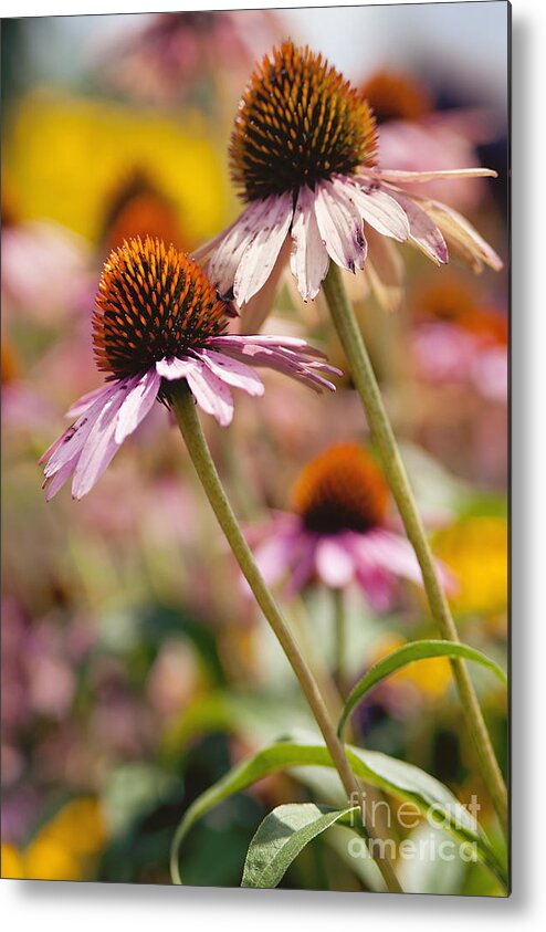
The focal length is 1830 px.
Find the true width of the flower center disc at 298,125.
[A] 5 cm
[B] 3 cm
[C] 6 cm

B

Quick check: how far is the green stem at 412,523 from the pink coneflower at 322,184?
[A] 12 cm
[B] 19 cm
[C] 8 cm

C

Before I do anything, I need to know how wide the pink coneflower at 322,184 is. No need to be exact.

7 cm.

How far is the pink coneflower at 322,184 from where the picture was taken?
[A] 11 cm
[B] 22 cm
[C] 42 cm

C

